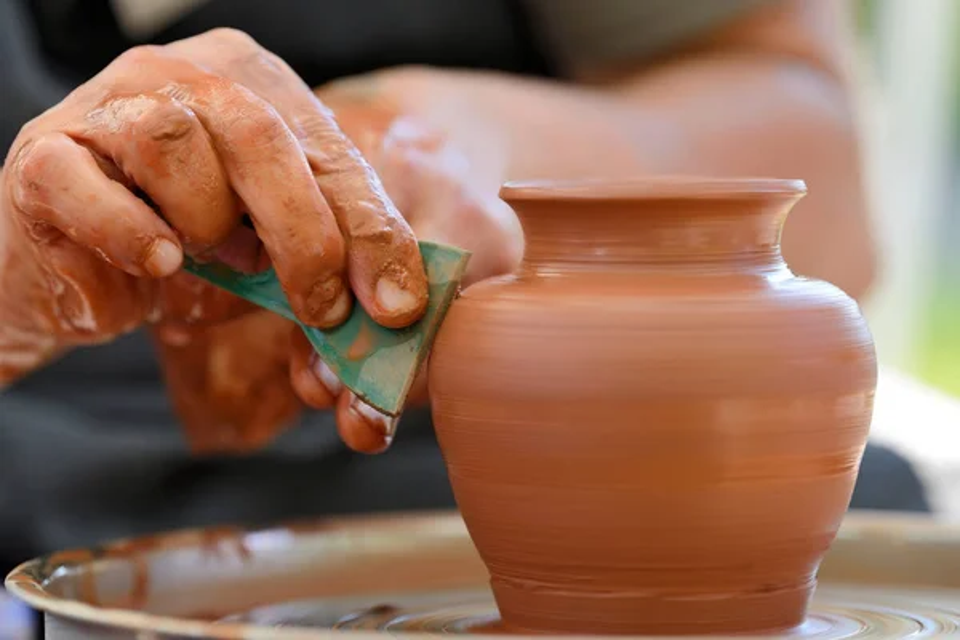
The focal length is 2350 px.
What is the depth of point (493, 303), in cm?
71.1
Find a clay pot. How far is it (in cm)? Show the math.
Pixel: (653, 410)
Opposite edges: (644, 631), (663, 180)
Apparent size = √((663 − 644)² + (631 − 180)²) = 451 px
Physical size ≈ 13.4 cm
Distance from the camera = focal length × physical size ÷ apparent size = 2350 × 13.4 ÷ 451 = 69.8 cm
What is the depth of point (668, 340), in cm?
68.1
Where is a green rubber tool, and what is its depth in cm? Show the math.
Pixel: (360, 335)
Opposite edges: (184, 268), (431, 338)
Apparent size = √((431 − 184)² + (338 − 268)²) = 257 px
Physical size ≈ 8.0 cm
Distance from the camera = focal length × physical size ÷ apparent size = 2350 × 8.0 ÷ 257 = 73.2 cm
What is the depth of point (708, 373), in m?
0.679
